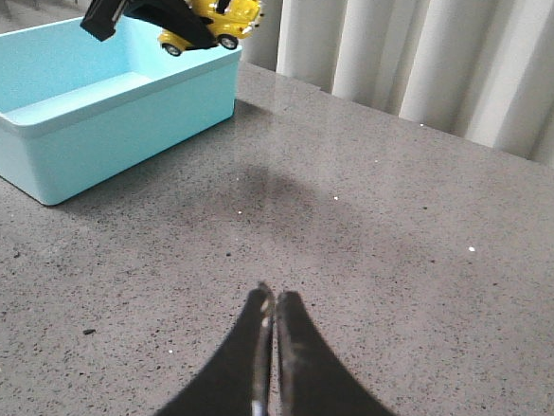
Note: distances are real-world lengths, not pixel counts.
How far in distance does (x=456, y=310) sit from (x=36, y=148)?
16.19 inches

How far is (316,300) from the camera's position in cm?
41.4

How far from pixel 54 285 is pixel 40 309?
0.084 ft

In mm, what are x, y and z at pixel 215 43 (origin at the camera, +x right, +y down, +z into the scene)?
(-54, -145, 407)

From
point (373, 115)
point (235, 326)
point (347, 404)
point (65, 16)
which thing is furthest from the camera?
point (65, 16)

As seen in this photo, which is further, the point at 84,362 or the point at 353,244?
the point at 353,244

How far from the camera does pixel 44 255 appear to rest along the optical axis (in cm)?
43.1

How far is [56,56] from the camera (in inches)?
25.51

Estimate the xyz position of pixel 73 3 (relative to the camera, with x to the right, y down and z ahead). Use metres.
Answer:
(-0.473, -0.475, 1.076)

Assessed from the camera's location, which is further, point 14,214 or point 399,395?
point 14,214

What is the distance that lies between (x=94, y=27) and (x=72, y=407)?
267 millimetres

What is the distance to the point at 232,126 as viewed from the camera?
655 millimetres

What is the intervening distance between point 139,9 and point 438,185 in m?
0.40

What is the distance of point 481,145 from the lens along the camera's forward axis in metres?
0.67

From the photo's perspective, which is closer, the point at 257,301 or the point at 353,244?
the point at 257,301

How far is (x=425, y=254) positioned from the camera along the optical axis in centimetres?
47.2

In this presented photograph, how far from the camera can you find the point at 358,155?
2.030 ft

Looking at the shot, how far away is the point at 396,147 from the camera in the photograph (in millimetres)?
645

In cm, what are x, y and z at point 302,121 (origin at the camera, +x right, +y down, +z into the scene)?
(3.8, -12.8, 68.6)

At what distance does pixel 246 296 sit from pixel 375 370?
0.12 m

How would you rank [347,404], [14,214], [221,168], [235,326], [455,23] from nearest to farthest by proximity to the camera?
1. [347,404]
2. [235,326]
3. [14,214]
4. [221,168]
5. [455,23]

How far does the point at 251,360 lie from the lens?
81mm

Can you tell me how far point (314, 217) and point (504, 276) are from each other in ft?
0.64
